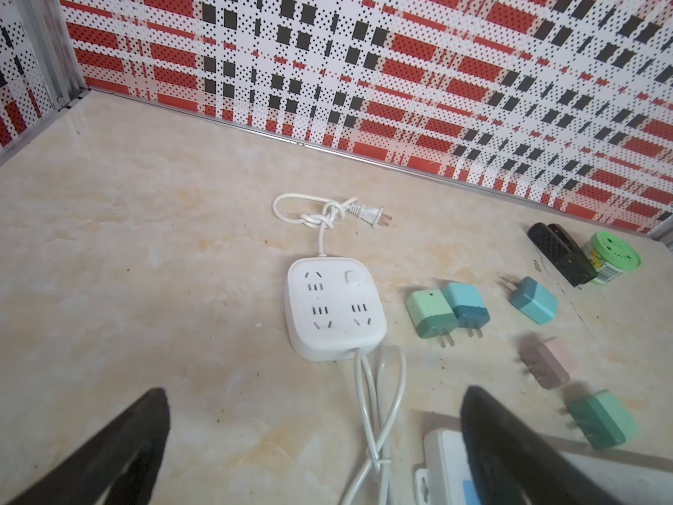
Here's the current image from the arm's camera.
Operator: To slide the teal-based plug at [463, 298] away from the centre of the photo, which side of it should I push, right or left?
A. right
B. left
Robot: B.
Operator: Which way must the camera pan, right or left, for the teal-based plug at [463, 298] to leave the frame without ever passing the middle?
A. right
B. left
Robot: B.
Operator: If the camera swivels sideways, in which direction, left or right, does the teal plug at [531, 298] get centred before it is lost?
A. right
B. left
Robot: A.
